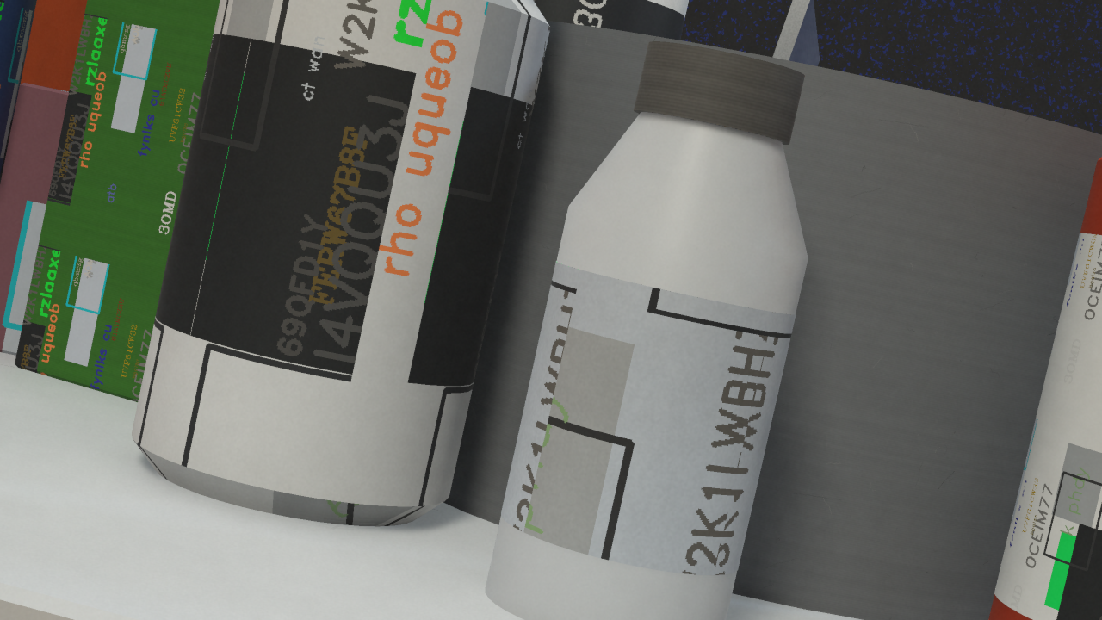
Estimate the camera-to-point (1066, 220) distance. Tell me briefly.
Around 40.1 cm.
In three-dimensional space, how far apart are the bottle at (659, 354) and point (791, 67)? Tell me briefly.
Estimated: 9.4 cm.
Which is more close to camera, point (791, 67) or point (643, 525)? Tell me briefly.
That would be point (643, 525).
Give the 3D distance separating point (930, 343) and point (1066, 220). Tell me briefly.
Somewhere around 4.2 cm.
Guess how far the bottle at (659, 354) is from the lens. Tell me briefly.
Roughly 32.3 cm.
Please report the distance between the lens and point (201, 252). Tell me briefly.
Looks like 37.6 cm.
